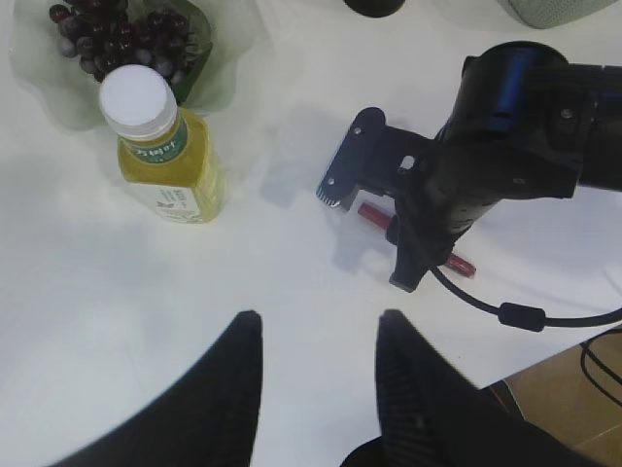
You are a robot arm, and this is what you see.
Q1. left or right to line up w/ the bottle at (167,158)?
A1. left

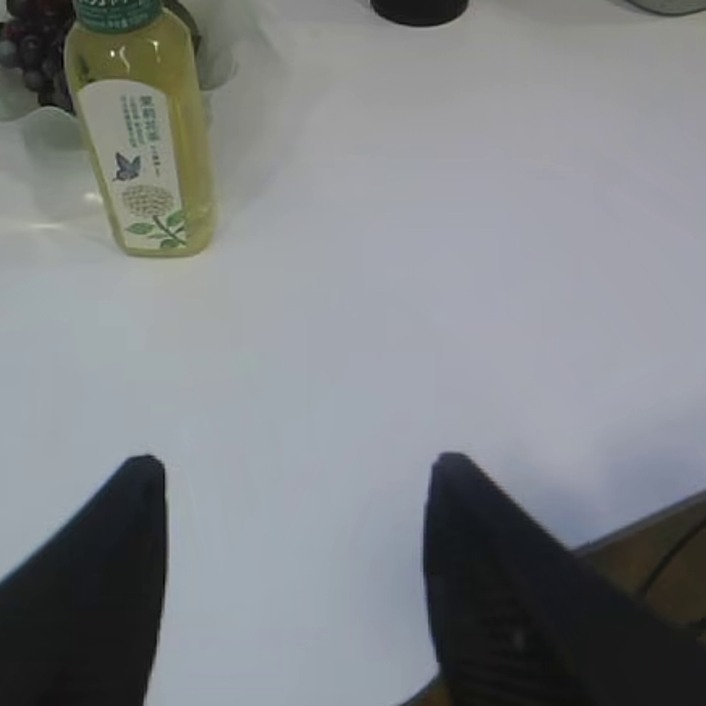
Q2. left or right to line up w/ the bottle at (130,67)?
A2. left

